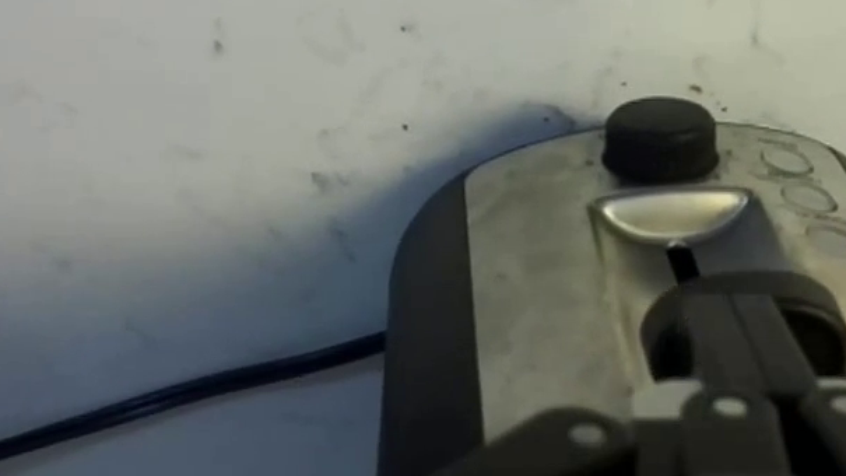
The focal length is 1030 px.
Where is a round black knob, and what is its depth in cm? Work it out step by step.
Pixel: (660, 150)
Edge pixels: (606, 140), (715, 140)
Span in pixels = 715 - 606 = 109 px
True span ≈ 2.9 cm
Distance from the camera = focal length · true span / span in pixels = 1030 · 2.9 / 109 = 27.4 cm
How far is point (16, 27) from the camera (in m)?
0.277
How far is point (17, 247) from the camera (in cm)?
30.8
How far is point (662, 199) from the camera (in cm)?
26.1
